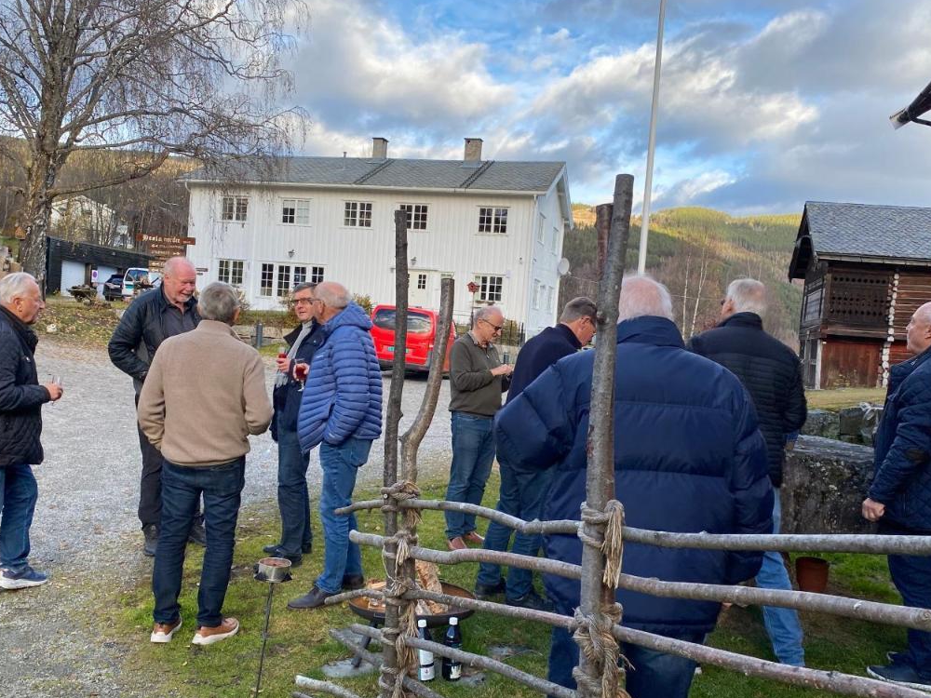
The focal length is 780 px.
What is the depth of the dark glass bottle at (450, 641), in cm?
399.4
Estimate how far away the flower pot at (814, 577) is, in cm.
498.4
